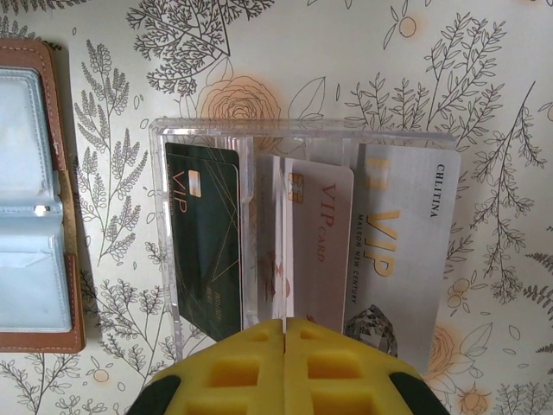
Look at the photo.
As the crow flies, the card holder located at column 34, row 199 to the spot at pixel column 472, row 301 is 9 inches.
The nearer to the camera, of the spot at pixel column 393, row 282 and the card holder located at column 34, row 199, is the spot at pixel column 393, row 282.
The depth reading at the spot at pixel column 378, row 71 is 6 inches.
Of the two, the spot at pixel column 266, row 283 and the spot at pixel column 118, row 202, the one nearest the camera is the spot at pixel column 266, row 283.
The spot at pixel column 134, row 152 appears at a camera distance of 7 inches.
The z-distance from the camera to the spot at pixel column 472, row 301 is 8 inches.
